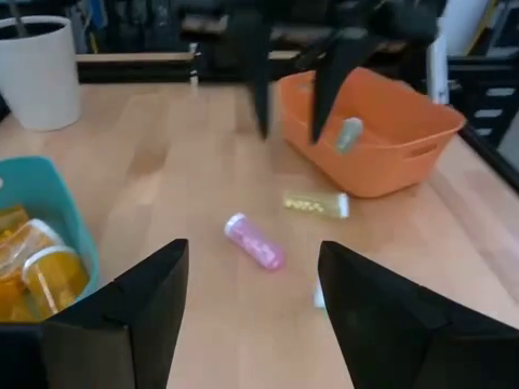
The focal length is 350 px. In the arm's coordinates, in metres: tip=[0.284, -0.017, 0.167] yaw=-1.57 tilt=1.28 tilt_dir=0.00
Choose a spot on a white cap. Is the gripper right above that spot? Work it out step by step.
White cap: at (238, 216)
Where the gripper would land: below the image
Error right in the image ≈ 0.005 m
Error up in the image ≈ 0.202 m
Image right, in the arm's axes = (cos(yaw), sin(yaw)) = (cos(-1.57), sin(-1.57)) = (0.001, -1.000)
Image up, in the arm's axes = (-sin(yaw), cos(yaw)) = (1.000, 0.001)
Move = error right × image right + error up × image up = 0.005 × (0.001, -1.000) + 0.202 × (1.000, 0.001) = (0.202, -0.005) m
Target = tip + move = (0.284, -0.017) + (0.202, -0.005) = (0.486, -0.022) m
Distance to move = √(0.202² + (-0.005)²) = 0.202 m
Lined up (within 0.02 m)? 0.202 ≥ 0.02, so no
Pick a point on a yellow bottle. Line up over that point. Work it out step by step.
Yellow bottle: at (55, 276)
Where the gripper would land: below the image
Error right in the image ≈ -0.150 m
Error up in the image ≈ 0.118 m
Image right, in the arm's axes = (cos(yaw), sin(yaw)) = (cos(-1.57), sin(-1.57)) = (0.001, -1.000)
Image up, in the arm's axes = (-sin(yaw), cos(yaw)) = (1.000, 0.001)
Move = error right × image right + error up × image up = -0.150 × (0.001, -1.000) + 0.118 × (1.000, 0.001) = (0.118, 0.150) m
Target = tip + move = (0.284, -0.017) + (0.118, 0.150) = (0.402, 0.133) m
Distance to move = √(0.118² + 0.150²) = 0.191 m
Lined up already (within 0.02 m)? 0.191 ≥ 0.02, so no
